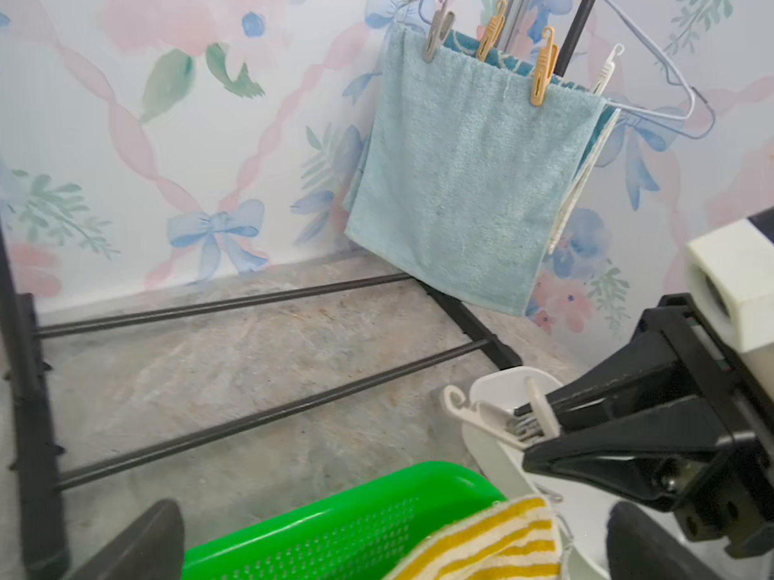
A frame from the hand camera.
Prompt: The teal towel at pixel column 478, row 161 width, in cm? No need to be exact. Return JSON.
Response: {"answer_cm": 29}

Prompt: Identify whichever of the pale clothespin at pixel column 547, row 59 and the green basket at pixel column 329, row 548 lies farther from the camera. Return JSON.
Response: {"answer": "pale clothespin"}

